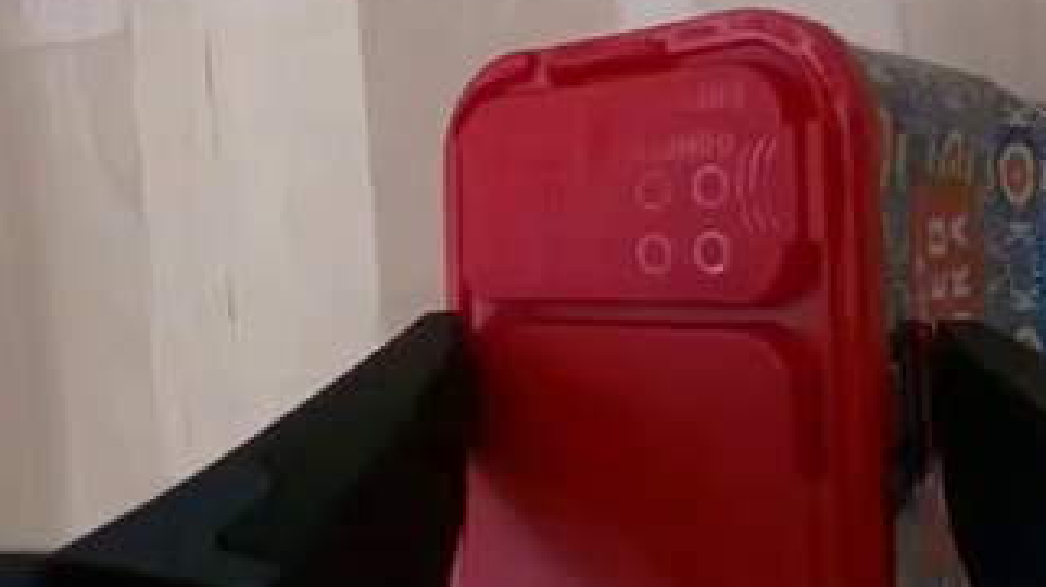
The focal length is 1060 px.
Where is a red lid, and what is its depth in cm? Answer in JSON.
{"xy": [666, 151], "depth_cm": 9.4}
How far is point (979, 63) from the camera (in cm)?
16.5
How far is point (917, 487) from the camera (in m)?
0.094
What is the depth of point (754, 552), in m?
0.088
